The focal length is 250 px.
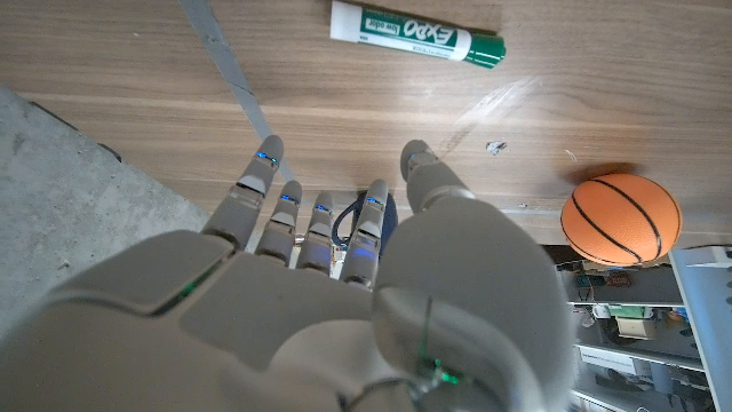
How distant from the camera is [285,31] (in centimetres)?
17.7

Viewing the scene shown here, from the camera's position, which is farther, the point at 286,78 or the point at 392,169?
the point at 392,169

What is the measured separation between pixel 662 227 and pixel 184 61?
508 mm

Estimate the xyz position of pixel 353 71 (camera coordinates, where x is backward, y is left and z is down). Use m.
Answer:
(-0.206, 0.006, -0.105)

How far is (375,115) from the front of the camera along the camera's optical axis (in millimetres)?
253

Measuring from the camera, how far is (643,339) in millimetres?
1714

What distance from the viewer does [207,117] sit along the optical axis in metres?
0.263

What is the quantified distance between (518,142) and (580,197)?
14.1 centimetres

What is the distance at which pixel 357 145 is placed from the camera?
305 millimetres

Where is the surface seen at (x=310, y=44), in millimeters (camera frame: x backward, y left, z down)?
(-185, 37, -113)

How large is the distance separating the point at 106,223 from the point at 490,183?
1.781ft

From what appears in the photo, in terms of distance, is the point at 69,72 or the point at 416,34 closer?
the point at 416,34

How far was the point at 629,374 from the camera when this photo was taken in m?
1.793

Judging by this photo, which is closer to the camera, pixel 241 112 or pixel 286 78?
pixel 286 78

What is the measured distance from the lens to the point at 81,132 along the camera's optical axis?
0.963 ft

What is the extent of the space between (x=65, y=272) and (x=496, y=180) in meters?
0.561

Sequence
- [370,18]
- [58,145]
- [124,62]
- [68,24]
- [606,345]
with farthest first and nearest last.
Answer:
[606,345] > [58,145] > [124,62] > [68,24] > [370,18]

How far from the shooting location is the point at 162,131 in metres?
0.288

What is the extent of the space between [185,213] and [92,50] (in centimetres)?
35.4

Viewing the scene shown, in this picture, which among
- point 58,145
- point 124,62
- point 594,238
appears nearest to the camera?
point 124,62

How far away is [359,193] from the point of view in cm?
44.2

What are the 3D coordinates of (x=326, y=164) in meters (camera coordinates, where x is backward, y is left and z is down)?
(-0.346, 0.047, -0.060)

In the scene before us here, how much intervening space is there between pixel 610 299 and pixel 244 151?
2759mm
